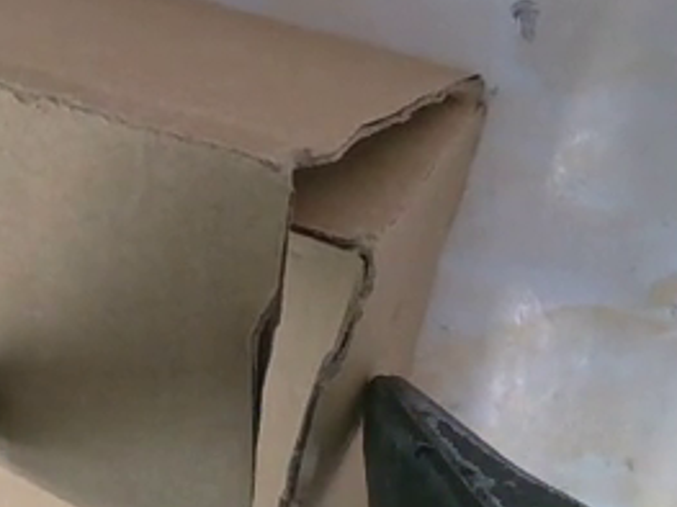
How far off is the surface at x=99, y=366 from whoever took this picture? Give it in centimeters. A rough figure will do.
approximately 13 centimeters
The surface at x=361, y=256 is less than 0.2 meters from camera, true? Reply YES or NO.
YES
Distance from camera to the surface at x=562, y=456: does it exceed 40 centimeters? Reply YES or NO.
NO
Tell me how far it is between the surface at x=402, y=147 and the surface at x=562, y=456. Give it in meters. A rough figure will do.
approximately 0.06 meters
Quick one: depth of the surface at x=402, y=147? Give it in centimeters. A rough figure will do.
approximately 15 centimeters
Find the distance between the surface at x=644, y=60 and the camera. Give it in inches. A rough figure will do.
approximately 6 inches
